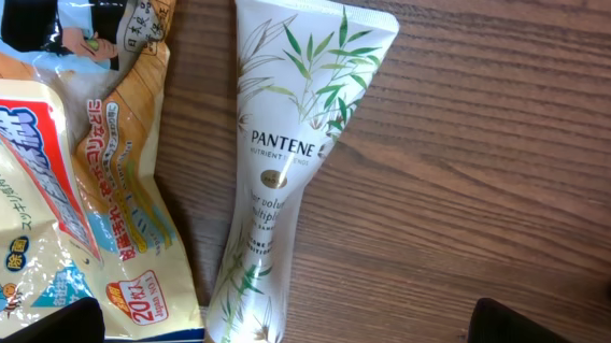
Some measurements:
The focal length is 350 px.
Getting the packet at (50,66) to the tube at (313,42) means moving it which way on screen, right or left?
right
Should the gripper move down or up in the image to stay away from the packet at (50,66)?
down
